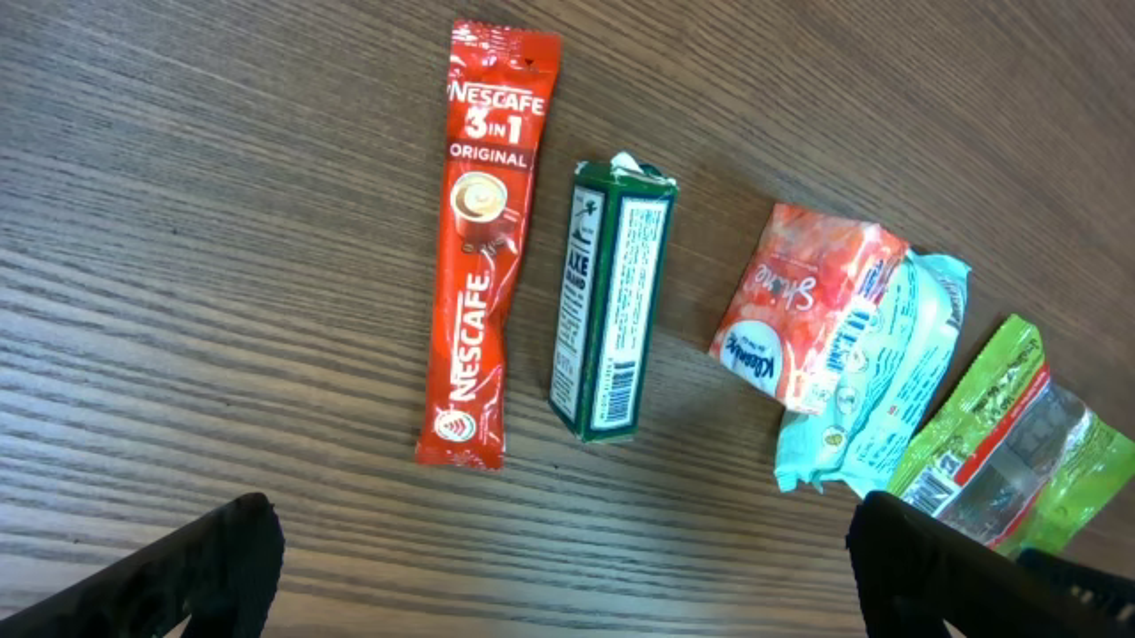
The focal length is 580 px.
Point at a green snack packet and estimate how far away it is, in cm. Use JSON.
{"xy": [625, 194], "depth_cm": 18.1}
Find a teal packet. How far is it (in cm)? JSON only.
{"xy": [841, 443], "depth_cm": 26.1}
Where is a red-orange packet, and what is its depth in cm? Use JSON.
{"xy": [502, 59], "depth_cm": 17.8}
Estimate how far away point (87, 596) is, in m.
0.062
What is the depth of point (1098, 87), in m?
0.295
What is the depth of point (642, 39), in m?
0.201
